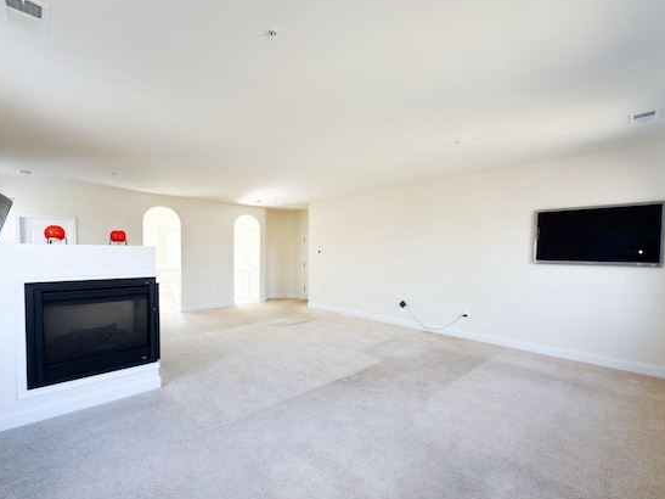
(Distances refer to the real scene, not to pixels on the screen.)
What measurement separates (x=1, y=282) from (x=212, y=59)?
2.30 metres

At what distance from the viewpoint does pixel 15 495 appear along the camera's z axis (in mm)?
1658

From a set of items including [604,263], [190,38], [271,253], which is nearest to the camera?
[190,38]

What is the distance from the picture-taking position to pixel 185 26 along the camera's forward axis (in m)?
1.80

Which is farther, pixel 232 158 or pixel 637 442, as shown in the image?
pixel 232 158

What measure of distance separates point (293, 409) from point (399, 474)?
1.08 meters

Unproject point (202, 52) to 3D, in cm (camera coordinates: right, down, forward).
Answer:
(-82, -122, 204)

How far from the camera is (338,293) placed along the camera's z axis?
723cm

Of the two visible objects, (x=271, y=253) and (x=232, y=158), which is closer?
(x=232, y=158)

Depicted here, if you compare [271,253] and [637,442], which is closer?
[637,442]

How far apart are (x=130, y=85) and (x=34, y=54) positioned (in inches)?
21.0

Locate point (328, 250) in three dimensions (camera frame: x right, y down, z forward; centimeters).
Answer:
(-10, 3, 748)

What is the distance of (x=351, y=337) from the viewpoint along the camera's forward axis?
5.09m

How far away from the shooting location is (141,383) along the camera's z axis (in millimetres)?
2978

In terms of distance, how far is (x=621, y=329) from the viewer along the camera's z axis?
3822mm

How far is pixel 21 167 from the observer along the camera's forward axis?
15.5 ft

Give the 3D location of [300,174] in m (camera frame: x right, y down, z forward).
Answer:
(-0.51, -1.17, 5.11)

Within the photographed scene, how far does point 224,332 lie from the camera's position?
5273 millimetres

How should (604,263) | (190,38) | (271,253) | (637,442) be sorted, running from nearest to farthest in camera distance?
(190,38) → (637,442) → (604,263) → (271,253)

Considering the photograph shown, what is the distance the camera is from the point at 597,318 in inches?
157

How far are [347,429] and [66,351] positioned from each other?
245 centimetres

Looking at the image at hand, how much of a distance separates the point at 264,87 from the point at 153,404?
2.82 meters

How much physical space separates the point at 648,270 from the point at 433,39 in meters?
3.79
